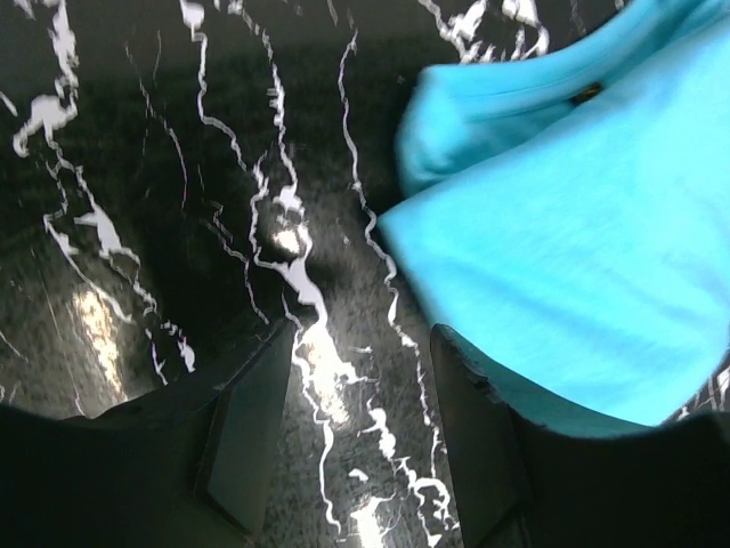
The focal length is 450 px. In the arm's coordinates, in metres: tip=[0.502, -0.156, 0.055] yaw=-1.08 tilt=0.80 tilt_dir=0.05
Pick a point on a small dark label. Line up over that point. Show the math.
Small dark label: pixel (594, 88)
Spot straight below the gripper: (321, 309)
Error right in the picture: about 0.133 m
Error up in the picture: about 0.100 m
Picture right, in the arm's axes = (cos(yaw), sin(yaw)) = (cos(-1.08), sin(-1.08)) = (0.471, -0.882)
Picture up, in the arm's axes = (-sin(yaw), cos(yaw)) = (0.882, 0.471)
Move = error right * picture right + error up * picture up = 0.133 * (0.471, -0.882) + 0.100 * (0.882, 0.471) = (0.151, -0.070) m
Target = tip + move = (0.502, -0.156) + (0.151, -0.070) = (0.653, -0.226) m
Distance to move = sqrt(0.151^2 + (-0.070)^2) = 0.166 m
Lined up before the move (within 0.02 m)? 0.166 >= 0.02, so no
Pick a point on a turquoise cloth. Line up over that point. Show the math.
Turquoise cloth: pixel (559, 233)
Spot straight below the gripper: (321, 309)
Error right in the picture: about 0.098 m
Error up in the picture: about 0.033 m
Picture right, in the arm's axes = (cos(yaw), sin(yaw)) = (cos(-1.08), sin(-1.08)) = (0.471, -0.882)
Picture up, in the arm's axes = (-sin(yaw), cos(yaw)) = (0.882, 0.471)
Move = error right * picture right + error up * picture up = 0.098 * (0.471, -0.882) + 0.033 * (0.882, 0.471) = (0.075, -0.071) m
Target = tip + move = (0.502, -0.156) + (0.075, -0.071) = (0.577, -0.227) m
Distance to move = sqrt(0.075^2 + (-0.071)^2) = 0.103 m
Lined up before the move (within 0.02 m)? 0.103 >= 0.02, so no
